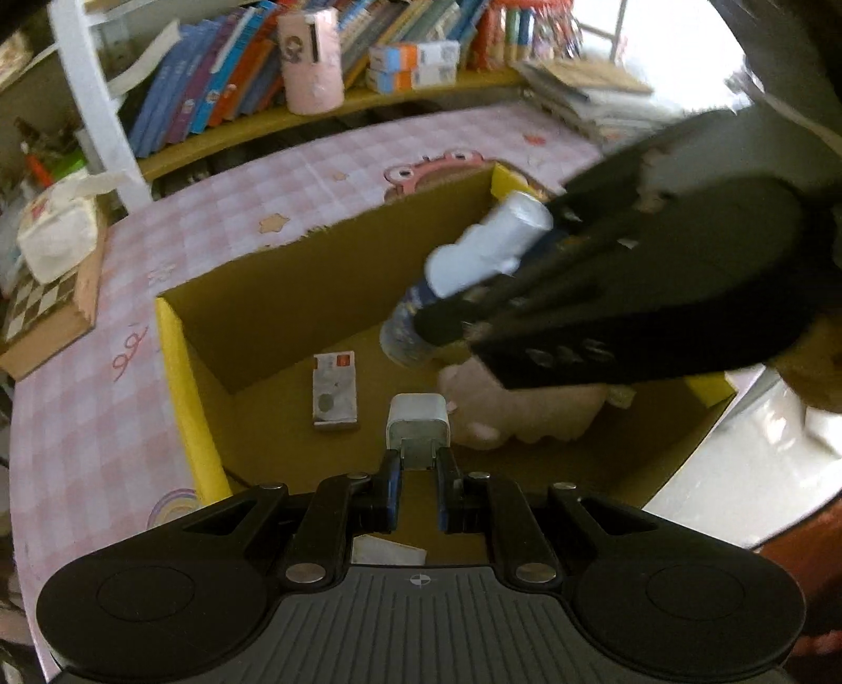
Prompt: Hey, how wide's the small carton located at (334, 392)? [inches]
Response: 1.2 inches

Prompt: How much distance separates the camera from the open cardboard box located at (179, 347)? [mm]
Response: 179 millimeters

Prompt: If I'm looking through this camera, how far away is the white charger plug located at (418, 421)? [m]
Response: 0.138 meters

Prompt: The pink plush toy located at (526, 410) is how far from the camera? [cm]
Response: 21.6 centimeters

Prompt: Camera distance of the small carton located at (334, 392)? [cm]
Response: 26.7 centimeters

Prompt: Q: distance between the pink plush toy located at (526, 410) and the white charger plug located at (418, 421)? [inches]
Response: 3.9 inches

